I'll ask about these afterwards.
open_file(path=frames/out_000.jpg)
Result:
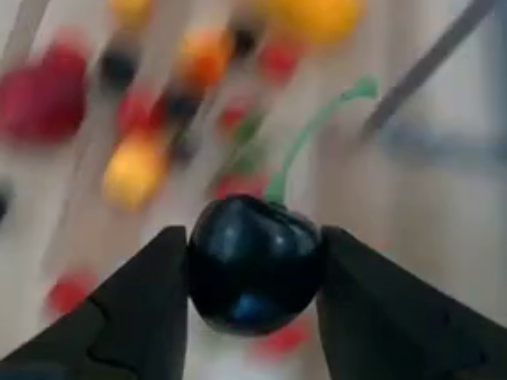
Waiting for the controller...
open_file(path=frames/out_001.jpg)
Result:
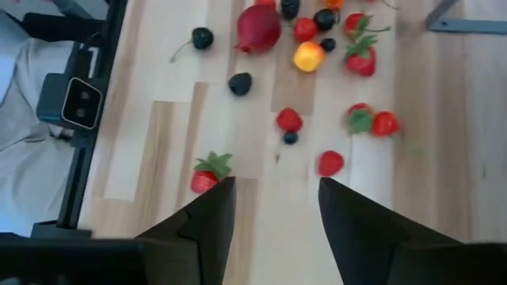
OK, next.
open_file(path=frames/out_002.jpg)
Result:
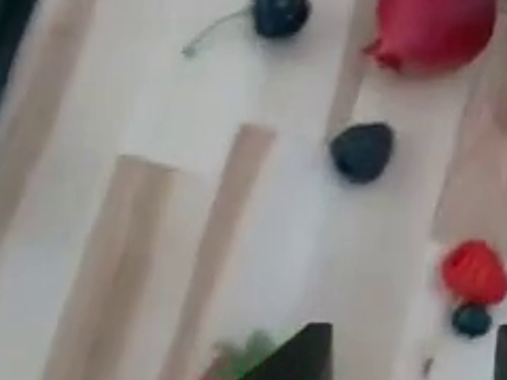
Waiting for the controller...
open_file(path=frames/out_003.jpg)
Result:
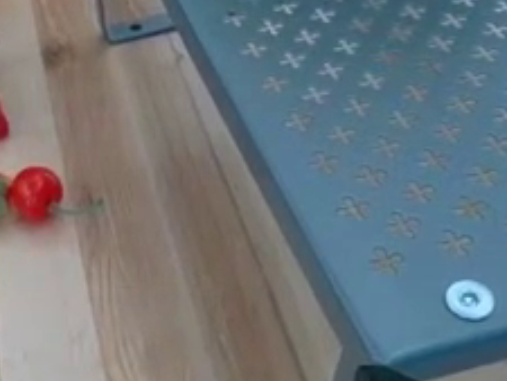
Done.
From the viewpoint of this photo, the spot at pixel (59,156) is 0.376m away.
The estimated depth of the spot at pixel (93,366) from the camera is 0.295m.
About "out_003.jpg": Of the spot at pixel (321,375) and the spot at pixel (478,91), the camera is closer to the spot at pixel (478,91).
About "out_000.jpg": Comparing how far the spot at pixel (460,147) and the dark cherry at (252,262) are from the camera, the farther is the spot at pixel (460,147).
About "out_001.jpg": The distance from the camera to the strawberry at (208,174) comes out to 0.239m.
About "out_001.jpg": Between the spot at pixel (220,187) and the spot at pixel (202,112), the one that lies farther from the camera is the spot at pixel (202,112).
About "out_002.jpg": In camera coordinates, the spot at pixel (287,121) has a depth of 0.286m.
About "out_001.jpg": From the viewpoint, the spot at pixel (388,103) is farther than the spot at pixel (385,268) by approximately 0.217m.
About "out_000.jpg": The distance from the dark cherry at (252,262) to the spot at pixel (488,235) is 0.301m.
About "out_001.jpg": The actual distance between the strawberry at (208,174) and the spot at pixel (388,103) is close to 0.205m.
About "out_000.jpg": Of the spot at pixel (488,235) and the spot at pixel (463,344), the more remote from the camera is the spot at pixel (488,235).
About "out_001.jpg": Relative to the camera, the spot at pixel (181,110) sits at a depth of 0.279m.
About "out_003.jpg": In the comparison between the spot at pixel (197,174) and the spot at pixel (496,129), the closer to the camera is the spot at pixel (496,129).
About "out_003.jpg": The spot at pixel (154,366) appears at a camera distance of 0.296m.
